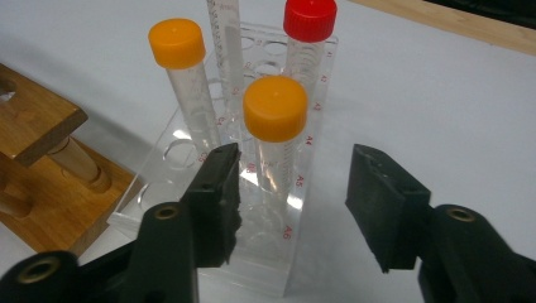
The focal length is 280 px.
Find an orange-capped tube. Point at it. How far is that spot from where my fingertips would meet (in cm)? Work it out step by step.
Where the fingertips would meet: pixel (289, 167), depth ≈ 11.2 cm
Orange-capped tube: pixel (176, 35), depth ≈ 10.5 cm
Ahead = object depth - fingertip depth = 10.5 - 11.2 = -0.7 cm
Right of the fingertips ≈ -4.4 cm
Down from the fingertips ≈ -5.1 cm
Total distance = √(ahead² + right² + down²) = √((-0.7)² + (-4.4)² + (-5.1)²) = 6.8 cm
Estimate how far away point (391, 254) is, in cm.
7.3
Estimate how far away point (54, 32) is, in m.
0.314
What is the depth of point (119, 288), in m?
0.061
